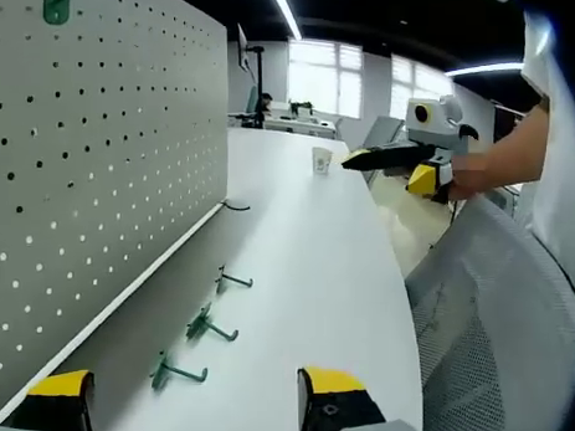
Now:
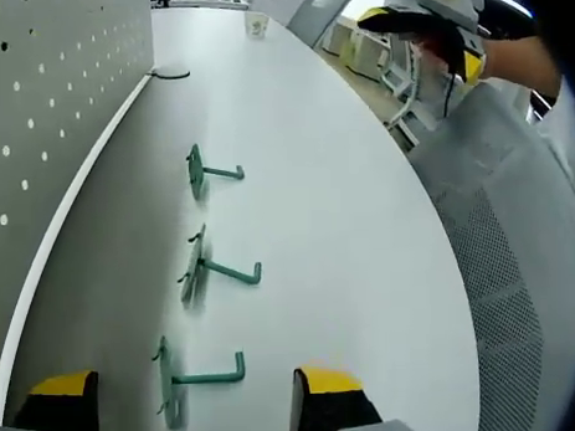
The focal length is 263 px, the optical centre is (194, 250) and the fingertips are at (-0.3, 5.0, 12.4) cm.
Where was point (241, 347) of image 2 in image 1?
[209, 368]
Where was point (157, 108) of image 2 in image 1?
[217, 232]
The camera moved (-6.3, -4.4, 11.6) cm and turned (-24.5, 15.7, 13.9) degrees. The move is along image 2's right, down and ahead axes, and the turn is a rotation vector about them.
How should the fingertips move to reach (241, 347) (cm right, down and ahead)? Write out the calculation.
Same point in image 1: (209, 368)
Lens distortion: small
With the camera's turn undone = (209, 368) rotated by (24.5, -15.7, -13.9) degrees = (150, 252)
Shift in y = 252 - 347 = -95 px
Pixels from centre = 252 - 250 = 2 px
Depth = (focal length * move down - pixels from centre * move ahead) / shift = (263 * (-4.4) - 2 * 11.6) / (-95) = (-1157.2 - 23.2) / (-95) = -1180.4 / (-95) = 12.4 cm
Right of the camera ~ 2.4 cm
Down from the camera ~ 4.8 cm
From the fingertips = (right, down, depth) - fingertips = (2.4, 4.8, 12.4) - (-0.3, 5.0, 12.4) = (2.7, -0.2, 0.0) cm
Between the fingers? maybe
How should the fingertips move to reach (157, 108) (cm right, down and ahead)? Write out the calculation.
Same point in image 1: (217, 232)
Lens distortion: too large to triangulate
Depth ~ 26.1 cm
Right of the camera ~ -4.2 cm
Down from the camera ~ -15.8 cm
From the fingertips = (right, down, depth) - fingertips = (-4.2, -15.8, 26.1) - (-0.3, 5.0, 12.4) = (-3.9, -20.8, 13.7) cm
Between the fingers? no
